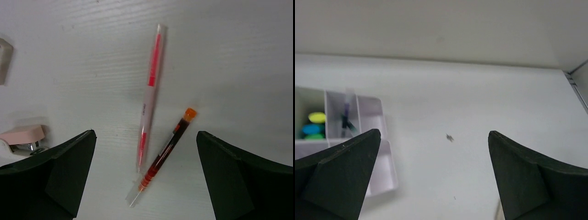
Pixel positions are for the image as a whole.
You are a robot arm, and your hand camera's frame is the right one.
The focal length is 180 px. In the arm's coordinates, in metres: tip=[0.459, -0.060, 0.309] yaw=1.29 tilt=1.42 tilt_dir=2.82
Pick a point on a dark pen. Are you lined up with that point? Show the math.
Dark pen: at (346, 120)
Spot straight below the gripper: (396, 184)
Offset right in the picture ≈ -0.118 m
Offset up in the picture ≈ 0.105 m
Picture right, in the arm's axes = (cos(yaw), sin(yaw)) = (cos(1.29), sin(1.29)) = (0.277, 0.961)
Picture up, in the arm's axes = (-sin(yaw), cos(yaw)) = (-0.961, 0.277)
Move = offset right · picture right + offset up · picture up = -0.118 · (0.277, 0.961) + 0.105 · (-0.961, 0.277) = (-0.134, -0.084) m
Target = tip + move = (0.459, -0.060) + (-0.134, -0.084) = (0.325, -0.144) m
Length of the move = √((-0.134)² + (-0.084)²) = 0.158 m
Lined up (within 0.02 m)? 0.158 ≥ 0.02, so no
